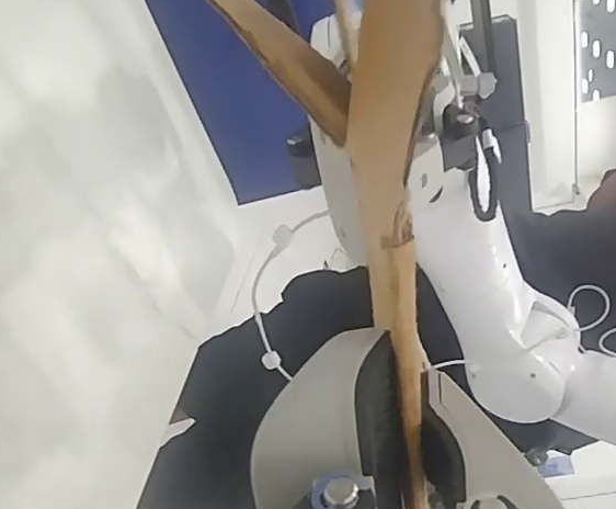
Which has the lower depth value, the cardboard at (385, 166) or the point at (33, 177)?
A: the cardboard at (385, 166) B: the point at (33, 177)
A

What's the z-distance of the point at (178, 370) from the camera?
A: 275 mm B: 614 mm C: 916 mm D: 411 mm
D

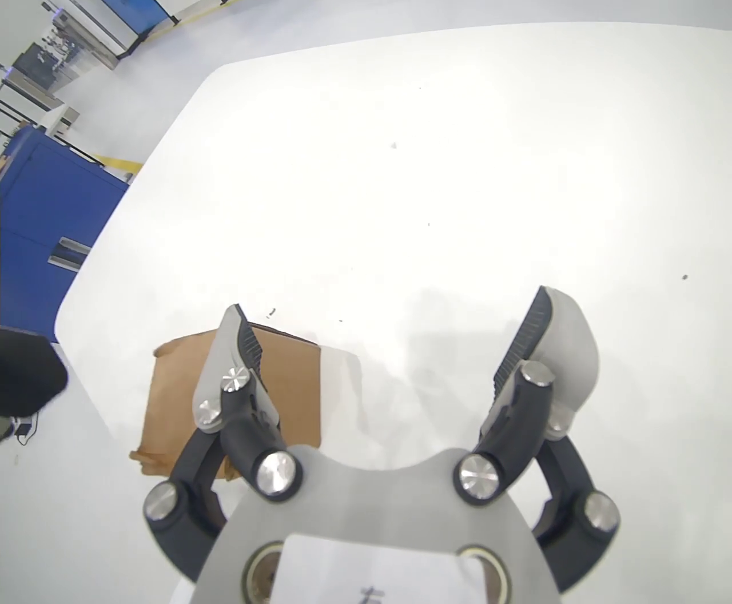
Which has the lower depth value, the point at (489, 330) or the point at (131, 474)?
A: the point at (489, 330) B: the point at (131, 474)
A

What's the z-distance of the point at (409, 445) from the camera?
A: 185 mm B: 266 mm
A

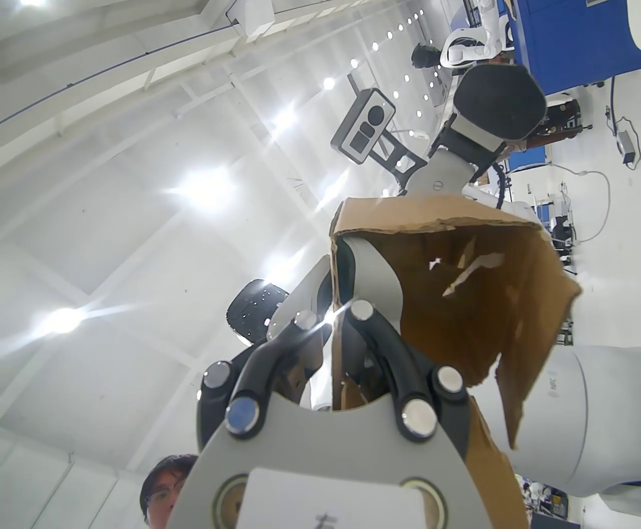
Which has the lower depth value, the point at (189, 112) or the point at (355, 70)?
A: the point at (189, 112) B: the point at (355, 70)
A

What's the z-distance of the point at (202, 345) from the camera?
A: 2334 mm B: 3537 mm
B

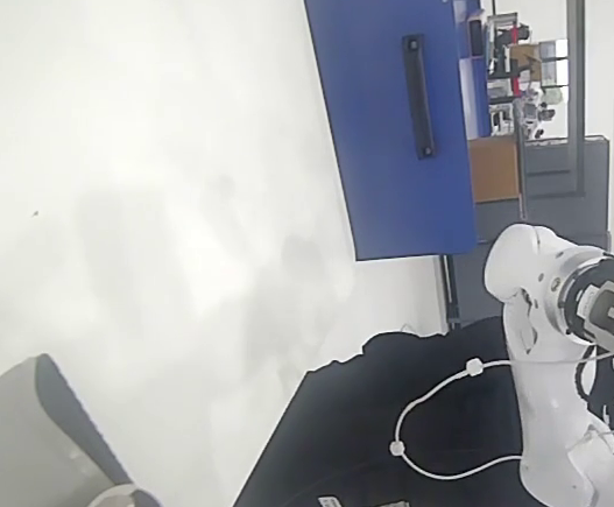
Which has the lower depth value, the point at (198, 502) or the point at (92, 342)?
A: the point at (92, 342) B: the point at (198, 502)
A

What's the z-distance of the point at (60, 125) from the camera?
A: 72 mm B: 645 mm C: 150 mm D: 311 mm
D

